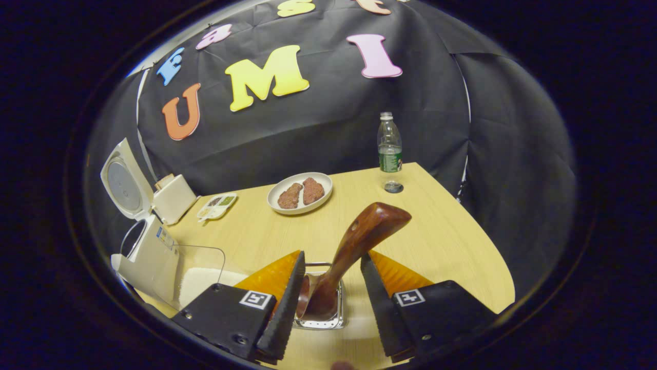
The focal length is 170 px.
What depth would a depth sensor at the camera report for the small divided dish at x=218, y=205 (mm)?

506

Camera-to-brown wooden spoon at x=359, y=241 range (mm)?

100

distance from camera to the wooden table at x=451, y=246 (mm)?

215

